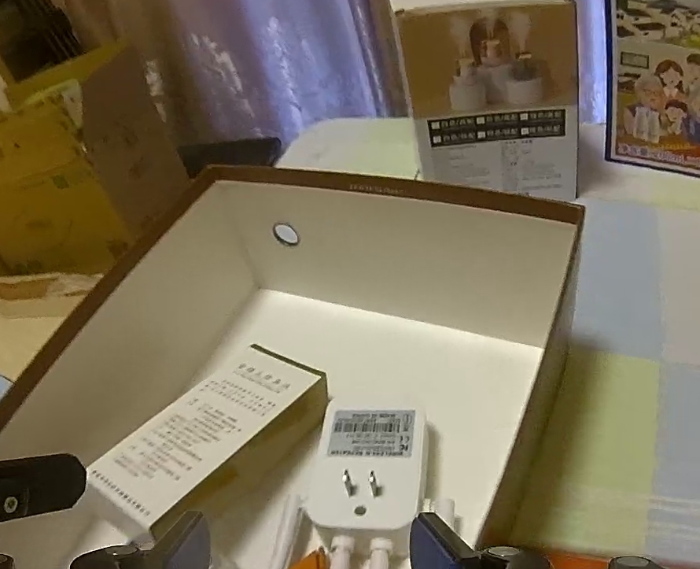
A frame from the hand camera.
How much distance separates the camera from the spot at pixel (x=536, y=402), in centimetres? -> 23.1 cm
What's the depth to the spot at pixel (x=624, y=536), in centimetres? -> 26.9 cm
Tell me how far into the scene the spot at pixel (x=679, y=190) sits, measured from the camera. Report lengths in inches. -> 18.6 in
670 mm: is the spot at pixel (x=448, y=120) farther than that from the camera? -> no
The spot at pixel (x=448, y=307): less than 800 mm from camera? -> yes
